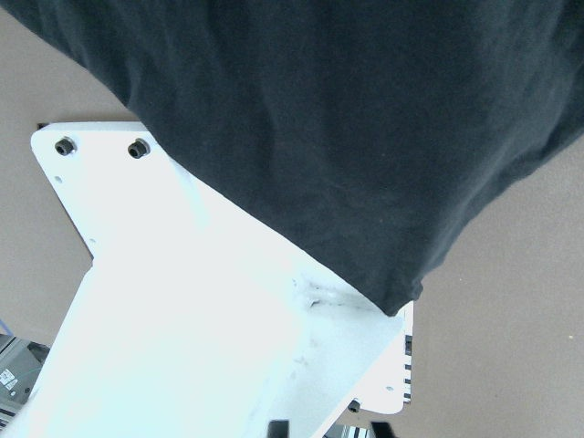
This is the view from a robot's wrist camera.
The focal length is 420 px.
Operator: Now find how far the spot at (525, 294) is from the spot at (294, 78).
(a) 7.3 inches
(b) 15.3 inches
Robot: a
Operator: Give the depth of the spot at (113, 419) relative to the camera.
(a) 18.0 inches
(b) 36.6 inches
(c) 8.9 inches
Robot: c
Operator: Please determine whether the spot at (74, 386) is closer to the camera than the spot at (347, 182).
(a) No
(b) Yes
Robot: a
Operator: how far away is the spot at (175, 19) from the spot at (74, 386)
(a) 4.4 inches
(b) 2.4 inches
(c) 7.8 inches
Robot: c
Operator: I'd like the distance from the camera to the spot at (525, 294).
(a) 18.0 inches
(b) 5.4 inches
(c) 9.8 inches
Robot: c
